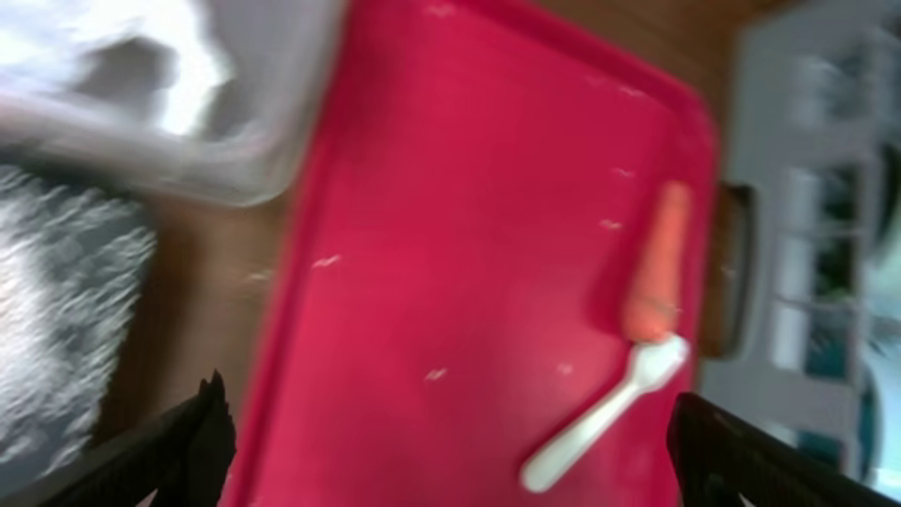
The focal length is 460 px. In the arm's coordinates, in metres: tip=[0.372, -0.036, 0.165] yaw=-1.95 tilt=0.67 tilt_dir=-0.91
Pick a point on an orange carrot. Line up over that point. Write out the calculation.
Orange carrot: at (660, 265)
Where the gripper would land: (332, 345)
Gap right in the picture ~ 0.221 m
Gap up in the picture ~ 0.054 m
Picture right, in the arm's axes = (cos(yaw), sin(yaw)) = (cos(-1.95), sin(-1.95)) = (-0.370, -0.929)
Picture up, in the arm's axes = (-sin(yaw), cos(yaw)) = (0.929, -0.370)
Move = gap right * picture right + gap up * picture up = 0.221 * (-0.370, -0.929) + 0.054 * (0.929, -0.370) = (-0.032, -0.225) m
Target = tip + move = (0.372, -0.036) + (-0.032, -0.225) = (0.340, -0.261) m
Distance to move = sqrt((-0.032)**2 + (-0.225)**2) = 0.227 m
Lined up before the move (within 0.02 m)? 0.227 >= 0.02, so no
